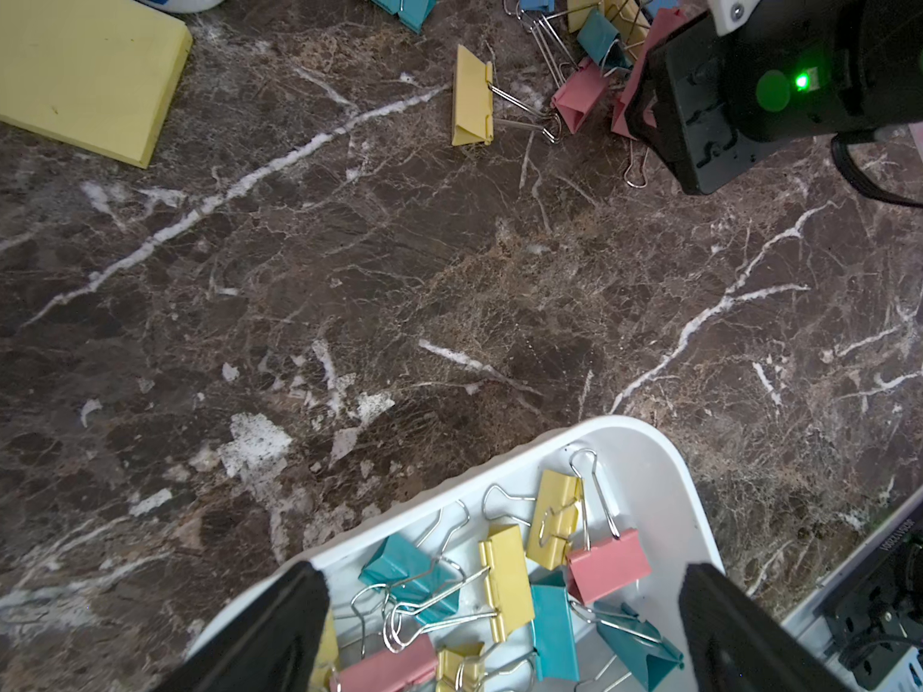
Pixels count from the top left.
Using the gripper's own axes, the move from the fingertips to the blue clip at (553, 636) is 3.0 centimeters to the right, 15.6 centimeters down and 7.8 centimeters forward.
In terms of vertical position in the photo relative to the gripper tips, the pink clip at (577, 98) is further up.
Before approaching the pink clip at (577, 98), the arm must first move 5.2 centimeters to the right and 11.2 centimeters up.
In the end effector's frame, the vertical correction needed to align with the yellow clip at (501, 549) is 10.5 centimeters down.
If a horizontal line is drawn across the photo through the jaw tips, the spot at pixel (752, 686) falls below it.
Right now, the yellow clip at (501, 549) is 14.1 centimeters from the gripper tips.
